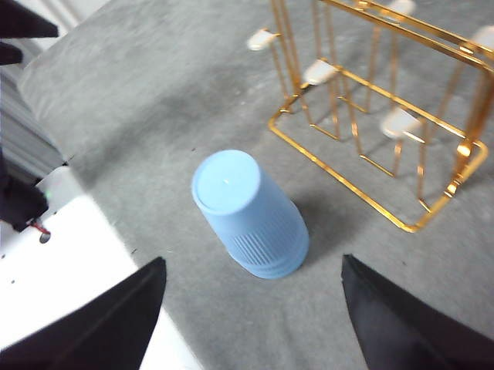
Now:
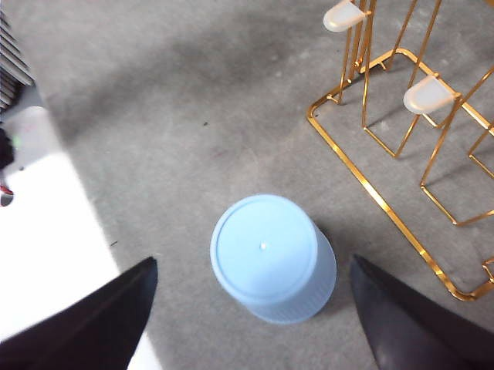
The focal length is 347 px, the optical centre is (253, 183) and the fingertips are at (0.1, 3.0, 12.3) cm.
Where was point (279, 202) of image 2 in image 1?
[236, 154]
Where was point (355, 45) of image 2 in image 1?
[288, 66]
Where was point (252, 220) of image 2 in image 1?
[219, 169]
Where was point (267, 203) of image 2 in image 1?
[227, 157]
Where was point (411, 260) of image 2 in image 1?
[364, 210]
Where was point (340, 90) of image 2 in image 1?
[289, 103]
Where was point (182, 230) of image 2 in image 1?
[185, 229]
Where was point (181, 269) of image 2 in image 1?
[189, 259]
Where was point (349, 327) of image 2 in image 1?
[326, 271]
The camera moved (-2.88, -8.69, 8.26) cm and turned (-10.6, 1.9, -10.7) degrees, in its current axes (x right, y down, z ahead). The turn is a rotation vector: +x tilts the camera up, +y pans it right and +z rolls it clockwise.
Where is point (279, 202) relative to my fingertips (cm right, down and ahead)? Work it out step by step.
In image 1: (236, 154)
Lens distortion: small
With the camera's turn undone = (236, 154) rotated by (10.6, -1.9, 10.7) degrees = (236, 84)
Disparity in y = 84 - 202 = -118 px
Pixels from centre = 84 - 183 = -99 px
Depth = (focal length * move down - pixels from centre * move ahead) / disparity = (347 * (-8.69) - (-99) * 8.26) / (-118) = (-3015.43 - (-817.74)) / (-118) = -2197.69 / (-118) = 18.6 cm
Right of the camera = (x - centre x) * depth / focal length = (279 - 253) * 18.6 / 347 = 1.4 cm
Down from the camera = (y - centre y) * depth / focal length = (202 - 183) * 18.6 / 347 = 1.0 cm
Offset = (right, down, depth) - fingertips = (1.4, 1.0, 18.6) - (0.1, 3.0, 12.3) = (1.3, -2.0, 6.3) cm
Between the fingers? no
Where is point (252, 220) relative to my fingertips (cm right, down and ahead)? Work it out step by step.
In image 1: (219, 169)
Lens distortion: small
With the camera's turn undone = (219, 169) rotated by (10.6, -1.9, 10.7) degrees = (216, 96)
Disparity in y = 96 - 220 = -124 px
Pixels from centre = 96 - 183 = -87 px
Depth = (focal length * move down - pixels from centre * move ahead) / disparity = (347 * (-8.69) - (-87) * 8.26) / (-124) = (-3015.43 - (-718.62)) / (-124) = -2296.81 / (-124) = 18.5 cm
Right of the camera = (x - centre x) * depth / focal length = (252 - 253) * 18.5 / 347 = -0.1 cm
Down from the camera = (y - centre y) * depth / focal length = (220 - 183) * 18.5 / 347 = 2.0 cm
Offset = (right, down, depth) - fingertips = (-0.1, 2.0, 18.5) - (0.1, 3.0, 12.3) = (-0.2, -1.0, 6.2) cm
Between the fingers? no
